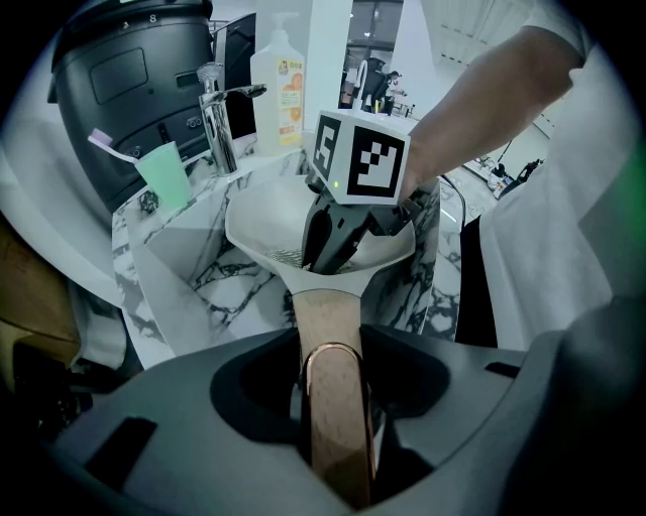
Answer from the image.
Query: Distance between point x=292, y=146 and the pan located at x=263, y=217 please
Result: 18.5 cm
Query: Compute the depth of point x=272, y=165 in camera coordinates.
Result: 29.2 cm
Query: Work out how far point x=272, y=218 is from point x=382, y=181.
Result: 26.2 cm
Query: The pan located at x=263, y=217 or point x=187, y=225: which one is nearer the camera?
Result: Point x=187, y=225
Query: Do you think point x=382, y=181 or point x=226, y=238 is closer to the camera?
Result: Point x=382, y=181
